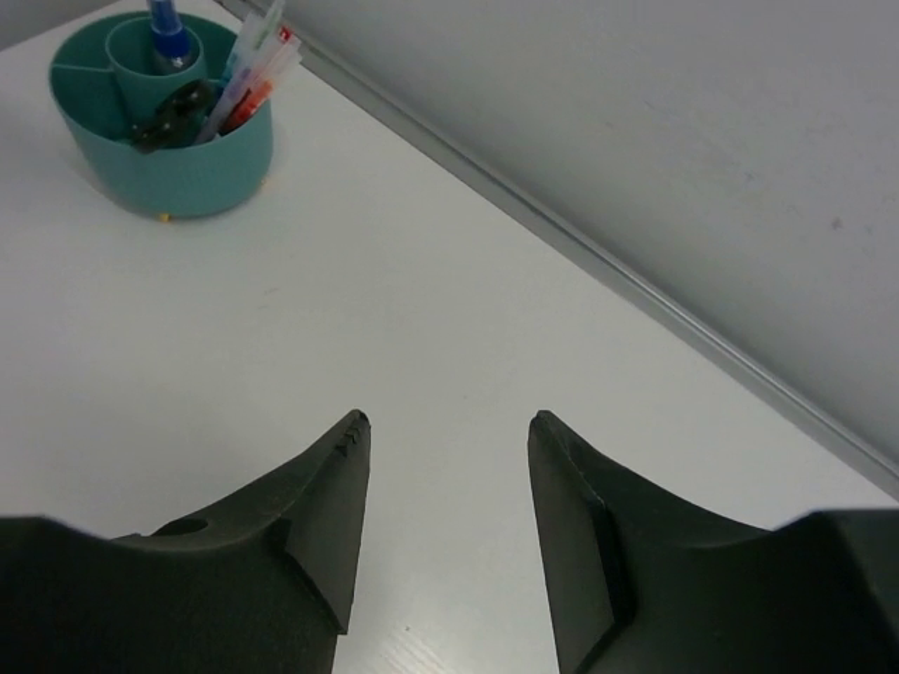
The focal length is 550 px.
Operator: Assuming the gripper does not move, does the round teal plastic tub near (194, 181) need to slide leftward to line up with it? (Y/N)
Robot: N
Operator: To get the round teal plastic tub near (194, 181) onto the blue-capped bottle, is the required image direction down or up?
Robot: Up
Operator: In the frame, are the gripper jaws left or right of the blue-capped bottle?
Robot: Right
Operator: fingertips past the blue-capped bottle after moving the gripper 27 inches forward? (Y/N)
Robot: Y
